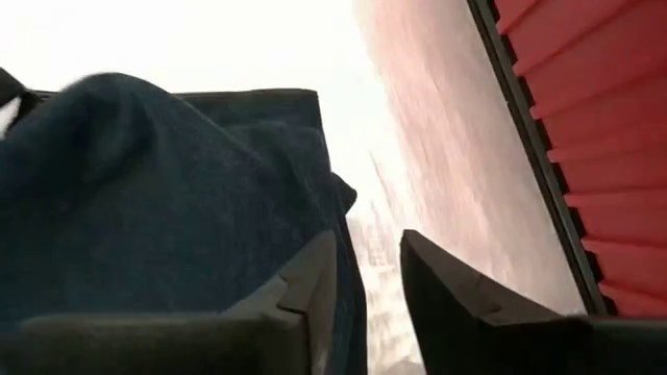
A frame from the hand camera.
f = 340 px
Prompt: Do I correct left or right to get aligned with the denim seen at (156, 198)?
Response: left

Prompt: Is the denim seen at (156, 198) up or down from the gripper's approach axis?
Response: Down.

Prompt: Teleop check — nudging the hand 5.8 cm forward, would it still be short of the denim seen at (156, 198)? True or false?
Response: True.

